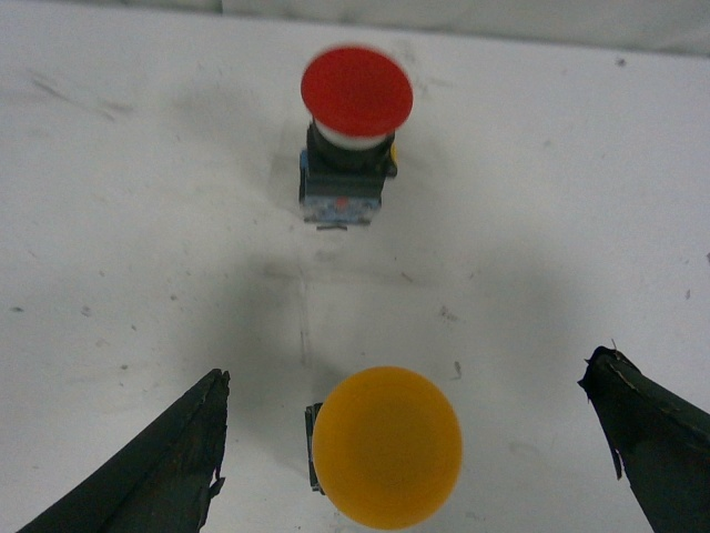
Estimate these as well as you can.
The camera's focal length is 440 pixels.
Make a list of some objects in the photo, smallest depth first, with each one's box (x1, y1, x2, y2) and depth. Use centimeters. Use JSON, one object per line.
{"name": "yellow push button", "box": [313, 366, 463, 530], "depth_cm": 10.8}
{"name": "red push button", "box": [301, 46, 413, 138], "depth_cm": 15.0}

